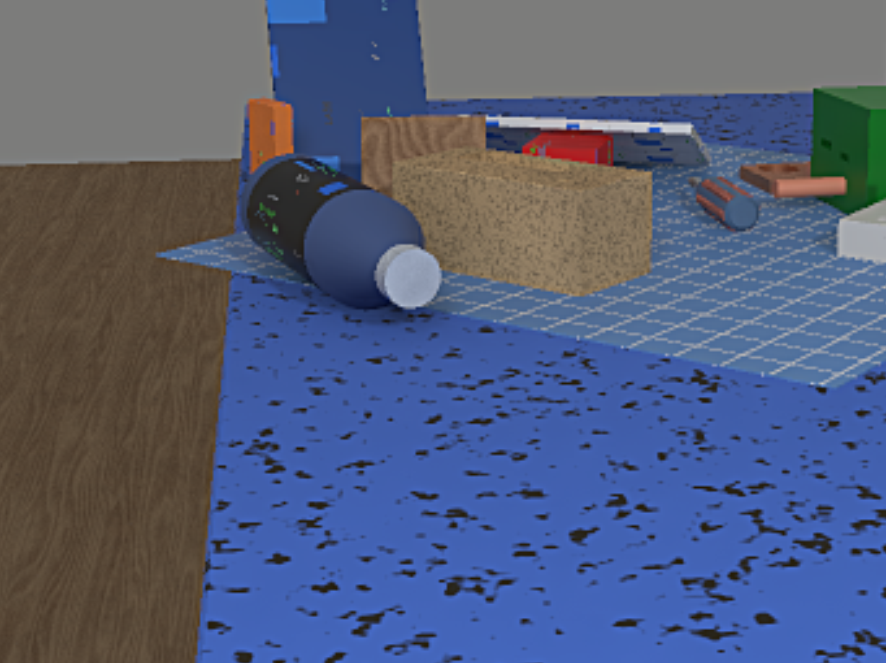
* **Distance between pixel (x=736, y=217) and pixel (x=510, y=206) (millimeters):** 189
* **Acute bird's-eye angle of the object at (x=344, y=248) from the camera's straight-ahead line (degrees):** 22
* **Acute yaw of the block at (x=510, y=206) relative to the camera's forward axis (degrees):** 49
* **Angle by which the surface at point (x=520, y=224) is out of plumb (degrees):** 0
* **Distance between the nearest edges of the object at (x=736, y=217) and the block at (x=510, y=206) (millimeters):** 111
